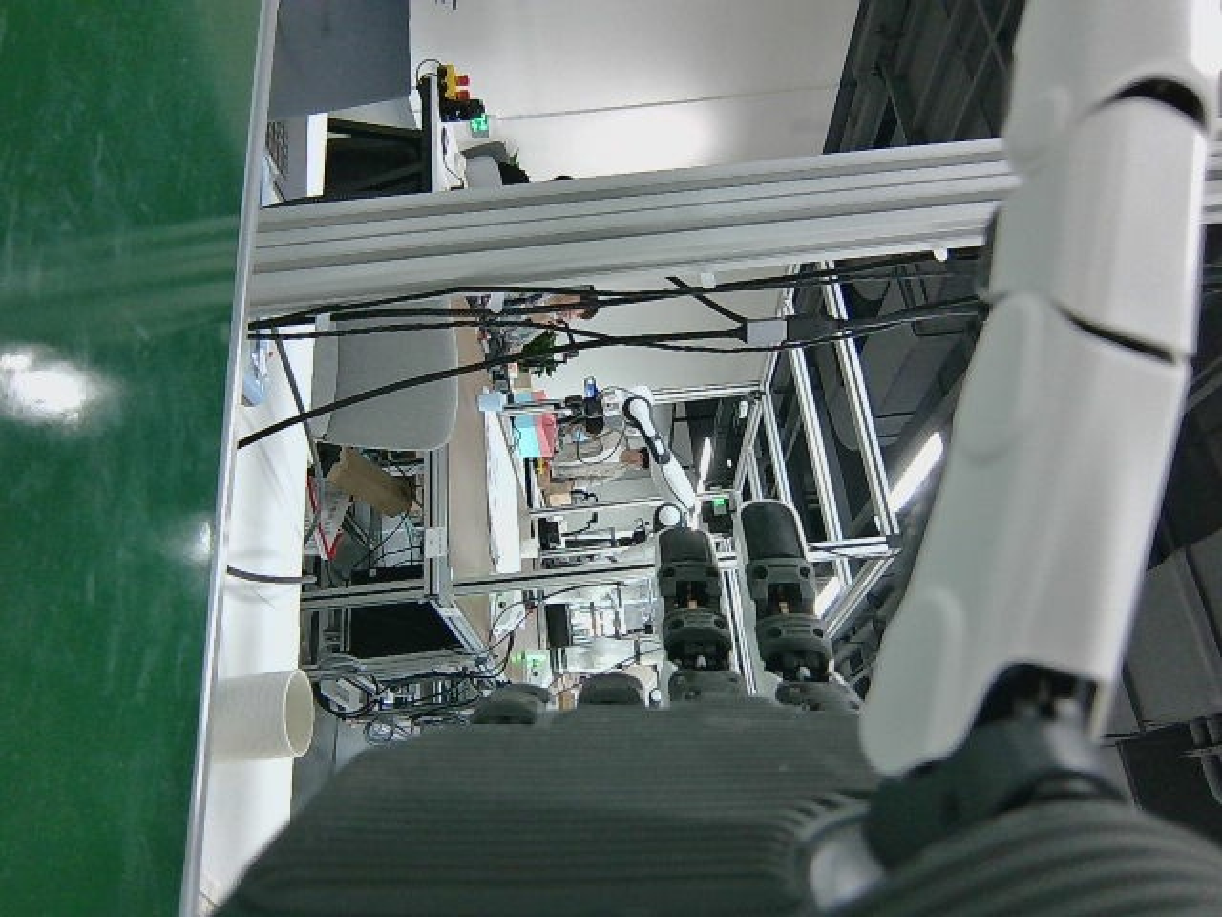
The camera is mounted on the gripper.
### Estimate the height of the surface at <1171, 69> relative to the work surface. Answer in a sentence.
Its height is 19.3 centimeters.

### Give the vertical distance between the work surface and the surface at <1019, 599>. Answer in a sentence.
It's 16.2 centimeters up.

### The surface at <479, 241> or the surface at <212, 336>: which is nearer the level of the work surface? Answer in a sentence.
The surface at <212, 336> is lower.

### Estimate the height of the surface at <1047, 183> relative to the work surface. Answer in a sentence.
Its height is 17.3 centimeters.

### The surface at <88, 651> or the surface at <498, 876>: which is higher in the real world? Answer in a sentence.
The surface at <498, 876> is higher.

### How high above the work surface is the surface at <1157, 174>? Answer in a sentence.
It's 18.4 centimeters up.

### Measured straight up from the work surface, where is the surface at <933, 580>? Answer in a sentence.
It's 15.8 centimeters up.

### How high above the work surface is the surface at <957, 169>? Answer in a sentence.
It's 36.6 centimeters up.

